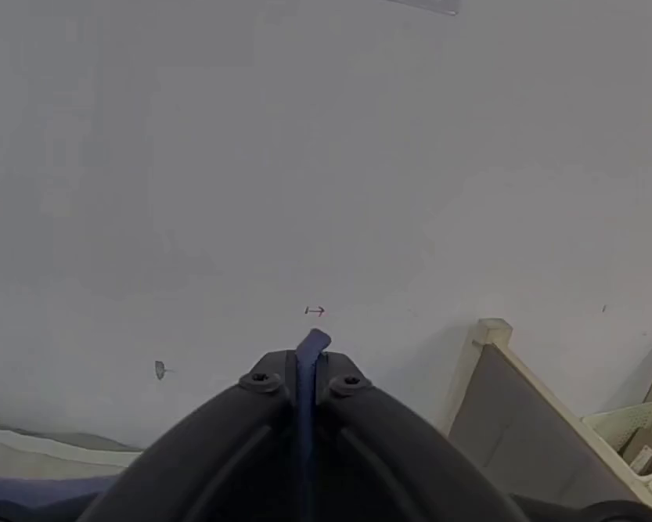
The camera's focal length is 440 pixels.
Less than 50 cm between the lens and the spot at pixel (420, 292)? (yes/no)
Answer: No
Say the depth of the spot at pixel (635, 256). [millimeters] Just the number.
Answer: 966
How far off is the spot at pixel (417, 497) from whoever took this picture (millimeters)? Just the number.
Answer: 64
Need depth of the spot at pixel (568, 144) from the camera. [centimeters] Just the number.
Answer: 80.5
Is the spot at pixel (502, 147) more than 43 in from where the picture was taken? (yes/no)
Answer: No
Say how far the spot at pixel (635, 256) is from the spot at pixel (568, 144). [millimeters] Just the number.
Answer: 407
